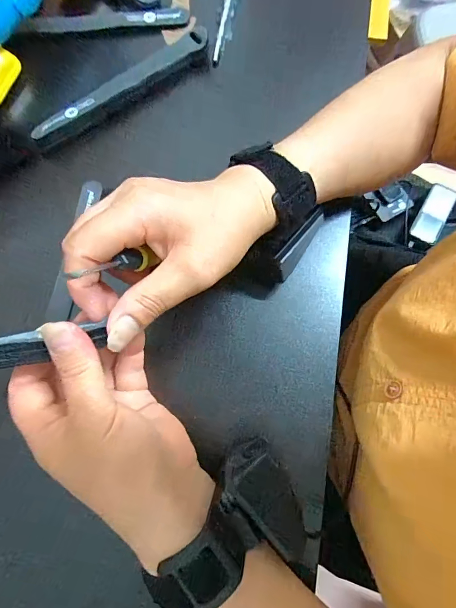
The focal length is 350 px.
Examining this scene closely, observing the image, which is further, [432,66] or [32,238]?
[32,238]

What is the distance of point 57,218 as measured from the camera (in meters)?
0.38

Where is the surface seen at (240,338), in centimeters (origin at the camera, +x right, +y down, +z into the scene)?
(1.3, 3.5, 35.4)

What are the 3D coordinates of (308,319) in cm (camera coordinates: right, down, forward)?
(8.2, 1.6, 36.1)

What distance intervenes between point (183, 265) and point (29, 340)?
9.8 centimetres

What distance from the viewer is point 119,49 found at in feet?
1.24

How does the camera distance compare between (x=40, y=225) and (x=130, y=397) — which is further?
(x=40, y=225)

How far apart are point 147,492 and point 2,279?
28.7 centimetres

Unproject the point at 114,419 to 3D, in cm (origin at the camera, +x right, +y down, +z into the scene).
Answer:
(-6.2, 6.3, 19.2)

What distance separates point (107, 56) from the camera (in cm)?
37.7

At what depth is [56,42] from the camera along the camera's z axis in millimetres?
373

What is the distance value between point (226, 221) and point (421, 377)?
169 millimetres

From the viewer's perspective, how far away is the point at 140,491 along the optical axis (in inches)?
7.14

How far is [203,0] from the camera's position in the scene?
15.08 inches

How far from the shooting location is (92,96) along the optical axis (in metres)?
0.34

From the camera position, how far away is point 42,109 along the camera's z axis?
0.37m

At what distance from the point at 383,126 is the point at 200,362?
0.26 meters

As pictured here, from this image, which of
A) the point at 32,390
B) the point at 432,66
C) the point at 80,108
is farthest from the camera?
the point at 80,108

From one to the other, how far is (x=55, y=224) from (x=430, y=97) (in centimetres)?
36.6

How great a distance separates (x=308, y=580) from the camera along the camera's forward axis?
246 mm

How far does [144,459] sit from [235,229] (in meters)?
0.14

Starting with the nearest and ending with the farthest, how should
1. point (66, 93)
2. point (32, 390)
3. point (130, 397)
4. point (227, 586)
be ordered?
point (227, 586), point (32, 390), point (130, 397), point (66, 93)

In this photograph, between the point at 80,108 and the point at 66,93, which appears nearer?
the point at 80,108
